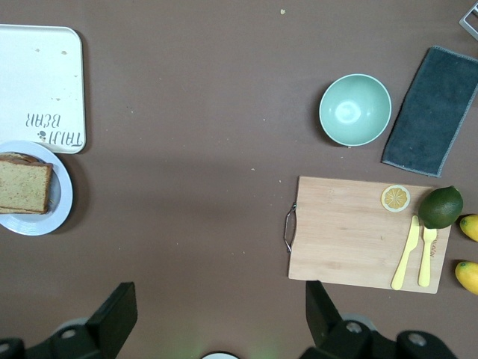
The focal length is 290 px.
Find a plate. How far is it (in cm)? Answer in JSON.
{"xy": [28, 224], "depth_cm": 67.0}
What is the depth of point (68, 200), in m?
0.648
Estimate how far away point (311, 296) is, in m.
0.134
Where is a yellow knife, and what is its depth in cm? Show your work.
Location: (414, 233)
Opposite edges: (395, 289), (418, 219)
Apparent size = √((418 - 395)² + (289 - 219)²) = 74 px
Real size ≈ 16.5 cm
Distance from the camera = focal length × real size / apparent size = 290 × 16.5 / 74 = 64.7 cm
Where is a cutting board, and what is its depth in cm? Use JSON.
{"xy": [349, 241], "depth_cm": 62.6}
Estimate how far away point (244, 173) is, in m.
0.631
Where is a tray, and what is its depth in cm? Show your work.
Location: (42, 99)
Opposite edges: (42, 26), (42, 144)
Apparent size = 144 - 26 = 118 px
Real size ≈ 25.2 cm
Distance from the camera = focal length × real size / apparent size = 290 × 25.2 / 118 = 61.9 cm
